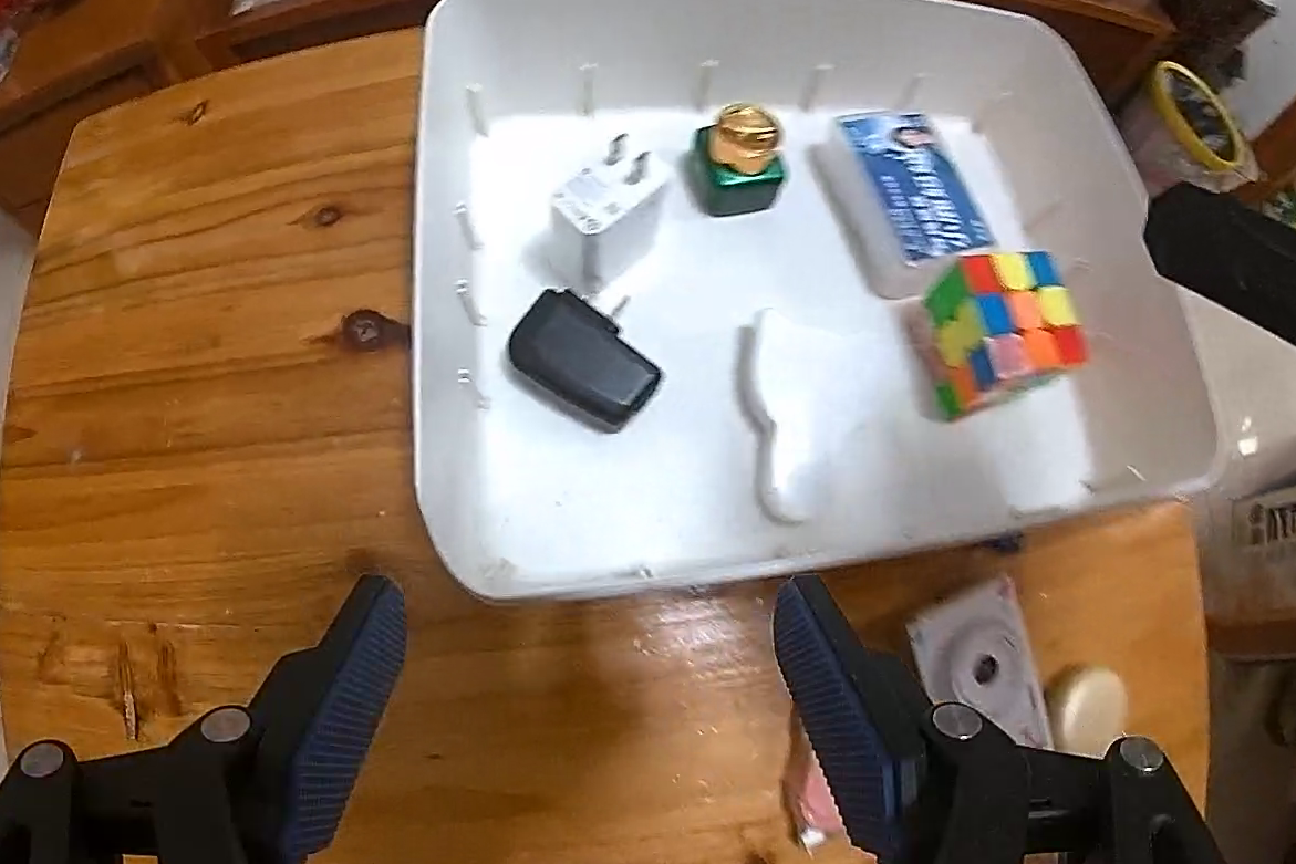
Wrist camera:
What length does the black charger at 582,360 have (inches)?
Answer:
2.3 inches.
If I drew a straight line from the white plastic tray at 1133,293 to the wooden bench at 195,391, how long would it be (inches)?
Answer:
17.0 inches.
Quick one: is the black charger at 582,360 under 3 inches wide? Answer yes or no.
Answer:
Yes.
What's the range from the camera to the wooden bench at 195,391 (inches)?
Answer:
11.0 inches.
